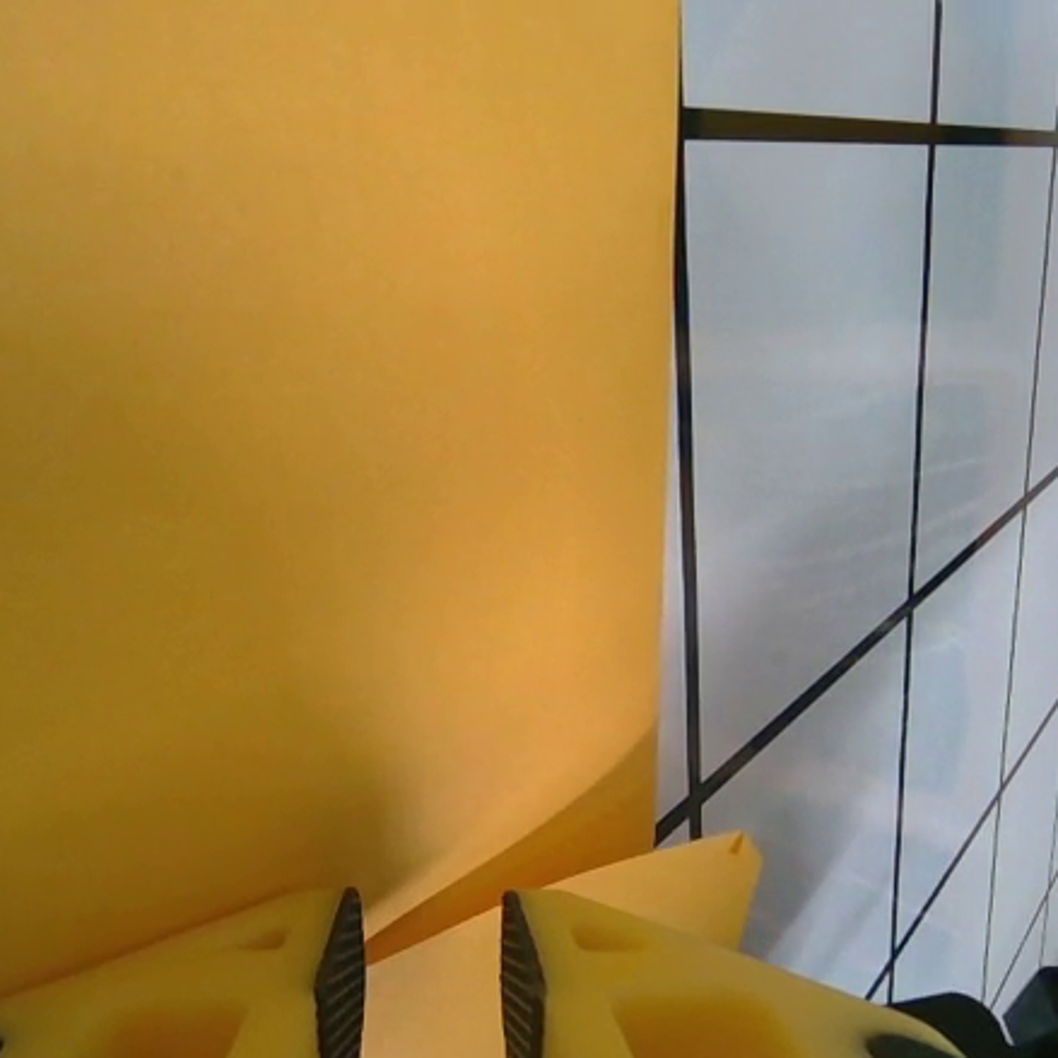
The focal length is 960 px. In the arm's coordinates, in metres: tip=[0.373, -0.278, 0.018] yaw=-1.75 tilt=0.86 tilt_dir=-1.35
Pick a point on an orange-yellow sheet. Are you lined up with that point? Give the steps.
Orange-yellow sheet: pixel (177, 367)
Spot straight below the gripper: (381, 907)
Offset right in the picture ≈ -0.022 m
Offset up in the picture ≈ 0.054 m
Picture right, in the arm's axes = (cos(yaw), sin(yaw)) = (cos(-1.75), sin(-1.75)) = (-0.178, -0.984)
Picture up, in the arm's axes = (-sin(yaw), cos(yaw)) = (0.984, -0.178)
Move = offset right · picture right + offset up · picture up = -0.022 · (-0.178, -0.984) + 0.054 · (0.984, -0.178) = (0.057, 0.012) m
New position = tip + move = (0.373, -0.278) + (0.057, 0.012) = (0.430, -0.266) m
Length of the move = √(0.057² + 0.012²) = 0.058 m
Lined up (within 0.02 m)? 0.058 ≥ 0.02, so no
